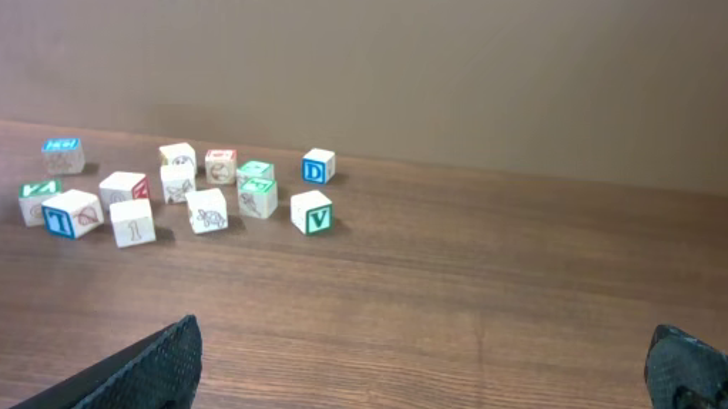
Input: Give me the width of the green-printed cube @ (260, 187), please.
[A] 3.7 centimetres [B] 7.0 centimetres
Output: [A] 3.7 centimetres
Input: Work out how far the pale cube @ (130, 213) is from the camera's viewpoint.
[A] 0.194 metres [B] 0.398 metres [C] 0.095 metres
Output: [B] 0.398 metres
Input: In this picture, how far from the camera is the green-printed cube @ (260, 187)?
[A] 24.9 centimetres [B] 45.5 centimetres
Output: [B] 45.5 centimetres
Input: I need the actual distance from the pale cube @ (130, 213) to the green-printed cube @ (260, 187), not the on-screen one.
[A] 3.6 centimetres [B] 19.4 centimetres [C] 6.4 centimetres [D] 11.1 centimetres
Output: [D] 11.1 centimetres
